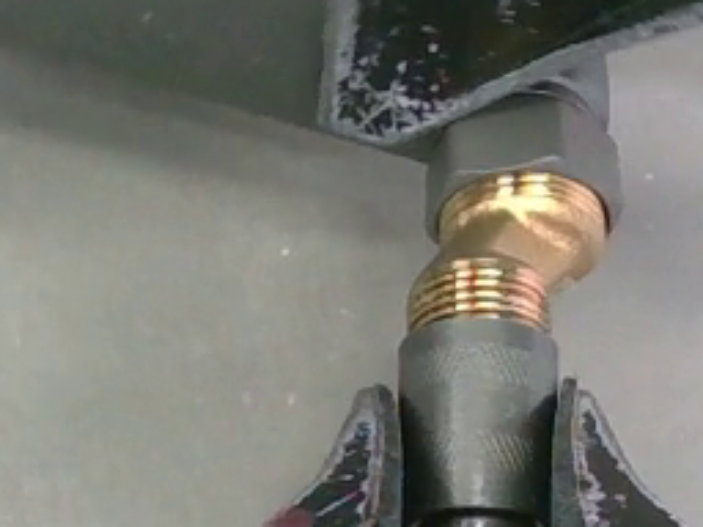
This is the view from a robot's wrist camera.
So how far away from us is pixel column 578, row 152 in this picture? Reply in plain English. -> The distance between the lens and pixel column 578, row 152 is 0.154 m.
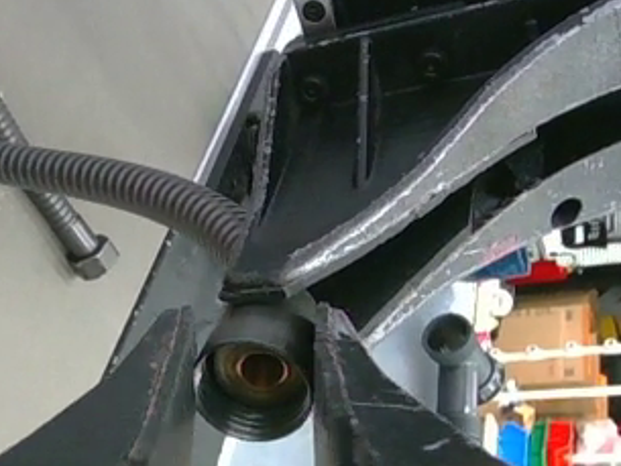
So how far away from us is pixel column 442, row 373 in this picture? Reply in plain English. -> The distance between the lens and pixel column 442, row 373 is 0.905 m.
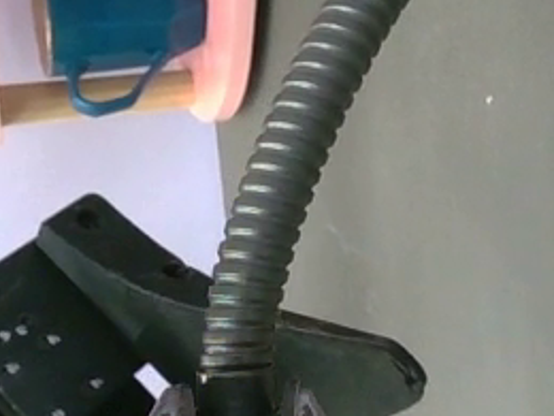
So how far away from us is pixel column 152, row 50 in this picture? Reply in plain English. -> The distance between the lens and pixel column 152, row 50 is 0.595 m.
